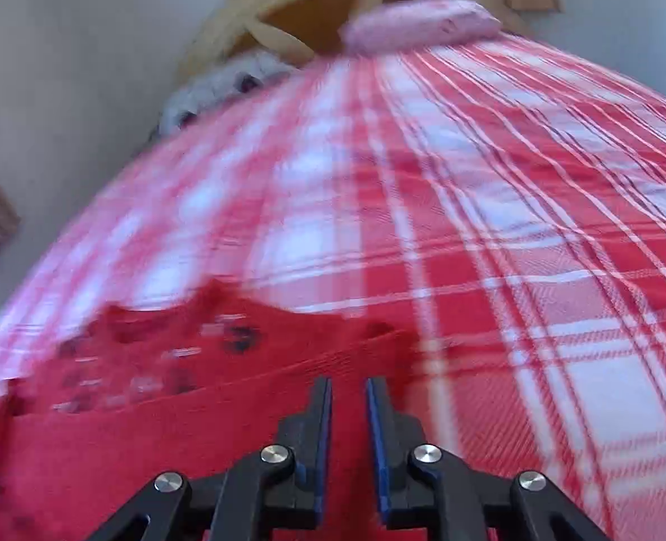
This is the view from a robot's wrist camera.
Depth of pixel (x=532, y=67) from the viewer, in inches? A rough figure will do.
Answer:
22 in from the camera.
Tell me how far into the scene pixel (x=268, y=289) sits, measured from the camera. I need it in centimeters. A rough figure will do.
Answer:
The depth is 26 cm.
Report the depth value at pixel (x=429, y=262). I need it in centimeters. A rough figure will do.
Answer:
Roughly 22 cm from the viewpoint.
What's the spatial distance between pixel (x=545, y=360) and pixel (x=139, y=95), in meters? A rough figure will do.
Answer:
2.23 m
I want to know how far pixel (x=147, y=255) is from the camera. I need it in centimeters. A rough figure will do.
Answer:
Roughly 40 cm.
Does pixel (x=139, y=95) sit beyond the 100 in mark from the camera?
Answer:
No
